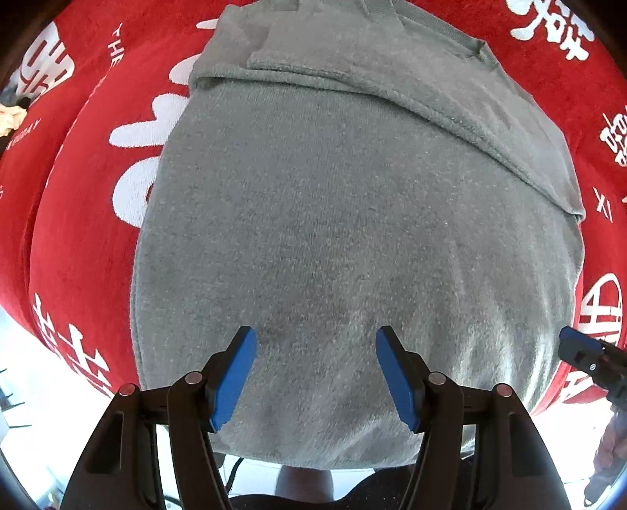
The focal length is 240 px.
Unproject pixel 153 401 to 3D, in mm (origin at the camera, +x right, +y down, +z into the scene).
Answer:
(-56, 47, 60)

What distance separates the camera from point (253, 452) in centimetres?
11.6

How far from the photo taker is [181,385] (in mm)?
66

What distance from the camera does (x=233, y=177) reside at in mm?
140

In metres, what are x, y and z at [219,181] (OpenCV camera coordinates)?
(-0.061, -0.054, 0.139)

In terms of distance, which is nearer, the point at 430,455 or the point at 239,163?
the point at 430,455

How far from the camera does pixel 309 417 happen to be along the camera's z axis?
0.122m

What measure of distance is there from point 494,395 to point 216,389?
0.097m

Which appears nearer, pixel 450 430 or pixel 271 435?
pixel 450 430

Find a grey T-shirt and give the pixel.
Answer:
(353, 220)

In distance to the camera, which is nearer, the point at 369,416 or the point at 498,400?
the point at 498,400

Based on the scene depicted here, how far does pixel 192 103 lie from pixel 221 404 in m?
0.203

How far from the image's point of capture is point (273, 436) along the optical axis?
119 mm

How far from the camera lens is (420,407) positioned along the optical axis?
0.063 metres

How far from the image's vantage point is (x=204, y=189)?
137 millimetres

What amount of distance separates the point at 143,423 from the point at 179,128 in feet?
0.603

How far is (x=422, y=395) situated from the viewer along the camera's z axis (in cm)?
6.5

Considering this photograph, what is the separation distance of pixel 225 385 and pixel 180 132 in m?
0.170
